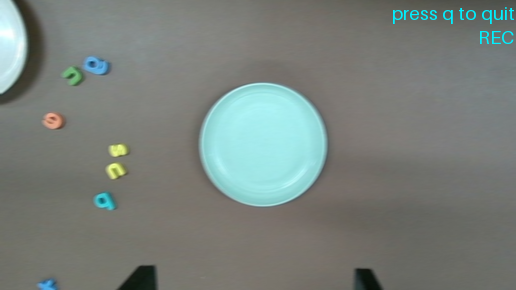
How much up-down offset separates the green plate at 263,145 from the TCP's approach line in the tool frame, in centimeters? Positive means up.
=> 2.6
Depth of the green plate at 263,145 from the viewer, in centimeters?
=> 55.5
